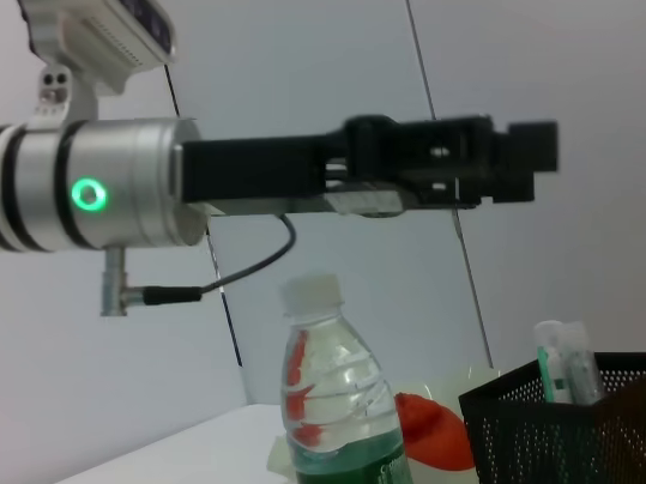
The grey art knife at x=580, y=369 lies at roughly 34.4 cm from the camera.
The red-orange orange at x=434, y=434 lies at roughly 47.9 cm from the camera.
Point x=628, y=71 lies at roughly 50.0 cm from the camera.
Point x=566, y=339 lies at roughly 35.0 cm from the camera.
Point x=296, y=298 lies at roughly 36.5 cm from the camera.
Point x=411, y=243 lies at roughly 67.8 cm from the camera.
